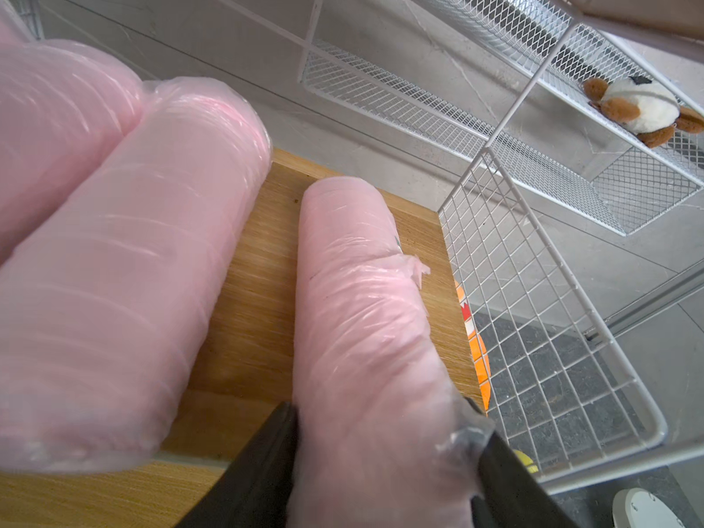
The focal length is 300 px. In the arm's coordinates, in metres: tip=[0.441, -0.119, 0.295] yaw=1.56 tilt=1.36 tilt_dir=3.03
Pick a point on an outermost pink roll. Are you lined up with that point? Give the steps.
Outermost pink roll: at (48, 105)
Going straight down, the gripper lands at: (374, 419)
Offset right in the image ≈ -0.133 m
Offset up in the image ≈ 0.070 m
Image right, in the arm's axes = (cos(yaw), sin(yaw)) = (cos(1.56), sin(1.56)) = (0.011, 1.000)
Image up, in the arm's axes = (-sin(yaw), cos(yaw)) = (-1.000, 0.011)
Move = offset right * image right + offset up * image up = -0.133 * (0.011, 1.000) + 0.070 * (-1.000, 0.011) = (-0.071, -0.132) m
New position = tip + move = (0.441, -0.119) + (-0.071, -0.132) = (0.370, -0.251) m
Length of the move = sqrt((-0.071)^2 + (-0.132)^2) = 0.150 m
Lined up (within 0.02 m)? 0.150 >= 0.02, so no
